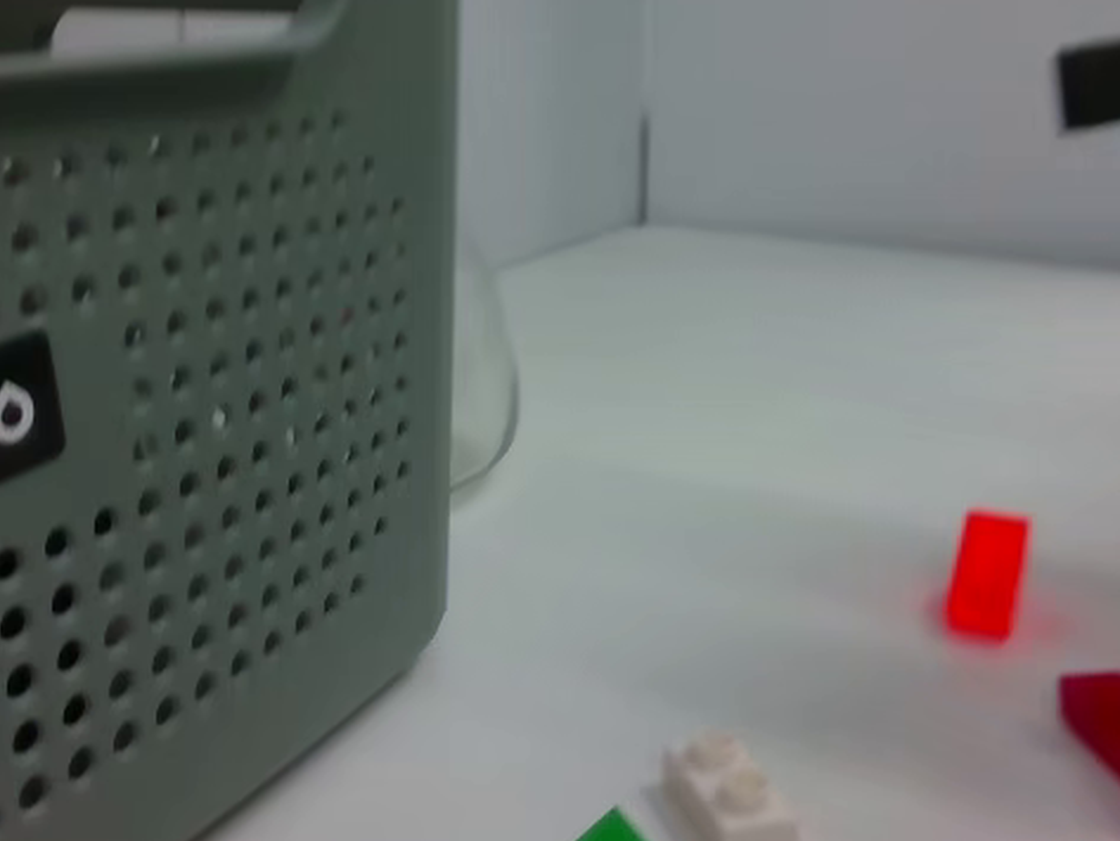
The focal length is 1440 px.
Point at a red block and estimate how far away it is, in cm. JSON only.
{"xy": [983, 572], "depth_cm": 37.5}
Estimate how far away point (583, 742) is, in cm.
32.7
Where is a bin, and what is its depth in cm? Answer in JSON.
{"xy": [48, 489], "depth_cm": 23.3}
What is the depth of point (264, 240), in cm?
27.1
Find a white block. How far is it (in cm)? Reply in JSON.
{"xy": [730, 801], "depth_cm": 28.4}
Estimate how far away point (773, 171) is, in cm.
87.2
